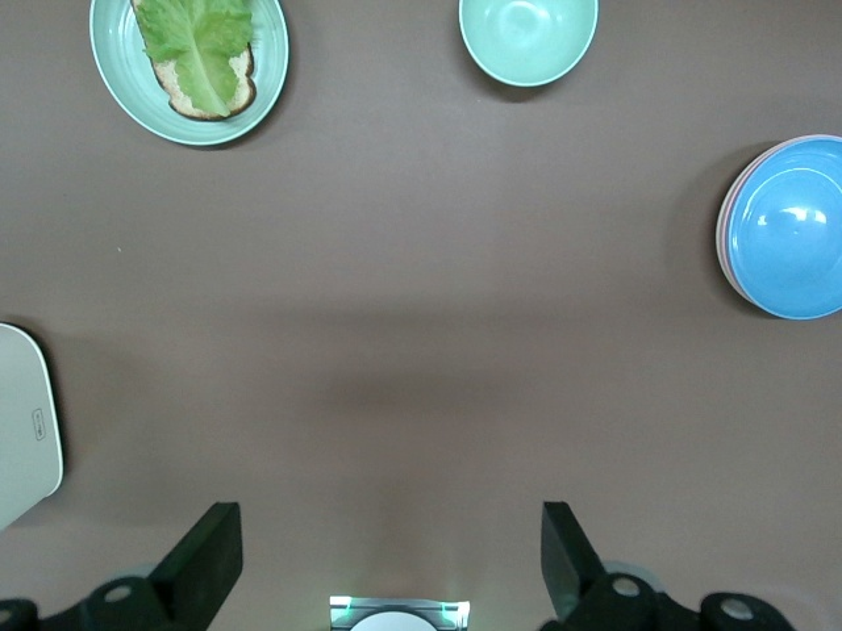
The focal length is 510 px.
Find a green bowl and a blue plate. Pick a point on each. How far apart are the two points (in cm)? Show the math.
Green bowl: at (528, 37), depth ≈ 53.3 cm
Blue plate: at (791, 226), depth ≈ 58.3 cm
Gap in the image plane ≈ 36.7 cm
Depth gap = 58.3 - 53.3 = 5.0 cm
Total distance = √(gap in the image plane² + depth gap²) = √(36.7² + 5.0²) = 37.0 cm
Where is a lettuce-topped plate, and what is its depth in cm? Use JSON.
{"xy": [269, 72], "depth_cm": 53.8}
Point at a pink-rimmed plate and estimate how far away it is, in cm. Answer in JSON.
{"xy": [722, 234], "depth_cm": 57.1}
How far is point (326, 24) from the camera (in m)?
0.54
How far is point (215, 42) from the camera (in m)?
0.51
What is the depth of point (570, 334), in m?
0.62
